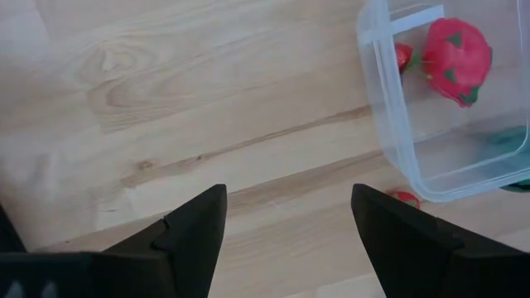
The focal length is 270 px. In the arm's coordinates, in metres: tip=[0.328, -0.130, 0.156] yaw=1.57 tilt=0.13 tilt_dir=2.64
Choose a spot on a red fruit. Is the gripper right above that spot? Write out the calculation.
Red fruit: pixel (457, 59)
Where the gripper would land: (267, 132)
Offset right in the image ≈ 0.150 m
Offset up in the image ≈ 0.066 m
Image right, in the arm's axes = (cos(yaw), sin(yaw)) = (cos(1.57), sin(1.57)) = (0.001, 1.000)
Image up, in the arm's axes = (-sin(yaw), cos(yaw)) = (-1.000, 0.001)
Move = offset right · image right + offset up · image up = 0.150 · (0.001, 1.000) + 0.066 · (-1.000, 0.001) = (-0.066, 0.150) m
Goal = tip + move = (0.328, -0.130) + (-0.066, 0.150) = (0.262, 0.020) m
Length of the move = √((-0.066)² + 0.150²) = 0.164 m
Lined up (within 0.02 m)? 0.164 ≥ 0.02, so no
